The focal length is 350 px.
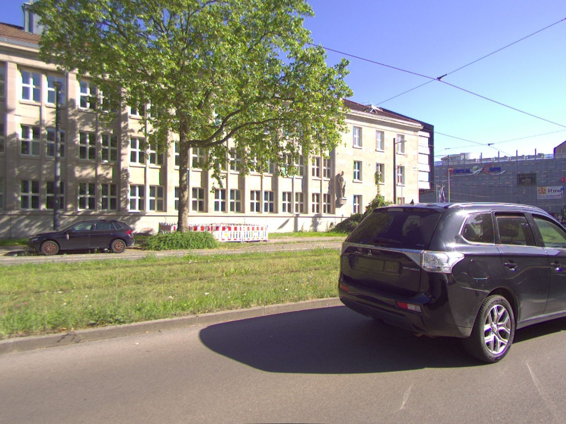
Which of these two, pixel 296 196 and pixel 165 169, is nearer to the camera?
pixel 165 169

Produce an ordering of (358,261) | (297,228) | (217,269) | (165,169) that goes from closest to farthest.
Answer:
1. (358,261)
2. (217,269)
3. (165,169)
4. (297,228)

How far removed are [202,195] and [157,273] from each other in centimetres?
2224

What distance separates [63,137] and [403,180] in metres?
33.5

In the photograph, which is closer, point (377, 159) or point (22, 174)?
point (22, 174)

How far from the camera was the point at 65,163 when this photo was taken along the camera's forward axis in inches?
959

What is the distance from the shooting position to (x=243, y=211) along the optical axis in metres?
30.5

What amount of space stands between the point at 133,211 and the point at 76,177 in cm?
435

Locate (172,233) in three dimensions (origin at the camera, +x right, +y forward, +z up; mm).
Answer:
(-5731, 18130, -1054)

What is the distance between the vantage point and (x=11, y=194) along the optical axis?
22787 millimetres

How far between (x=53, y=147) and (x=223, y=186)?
40.7 feet

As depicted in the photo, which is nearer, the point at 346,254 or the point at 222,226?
the point at 346,254

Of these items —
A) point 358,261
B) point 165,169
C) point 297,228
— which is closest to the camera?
point 358,261

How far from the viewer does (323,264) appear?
3.72 metres

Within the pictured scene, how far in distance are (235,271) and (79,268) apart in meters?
3.89

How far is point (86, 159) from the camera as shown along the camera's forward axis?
82.5ft

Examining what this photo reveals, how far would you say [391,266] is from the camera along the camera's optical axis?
321 centimetres

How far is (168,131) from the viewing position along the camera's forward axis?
27.7 meters

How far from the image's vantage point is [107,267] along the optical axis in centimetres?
884

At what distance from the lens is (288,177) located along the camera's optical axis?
33327 mm

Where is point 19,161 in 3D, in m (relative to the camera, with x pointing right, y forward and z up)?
(-17.36, 23.28, 3.18)

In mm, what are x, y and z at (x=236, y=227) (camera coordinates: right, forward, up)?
(-2893, 21768, -912)

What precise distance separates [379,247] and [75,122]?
2736cm
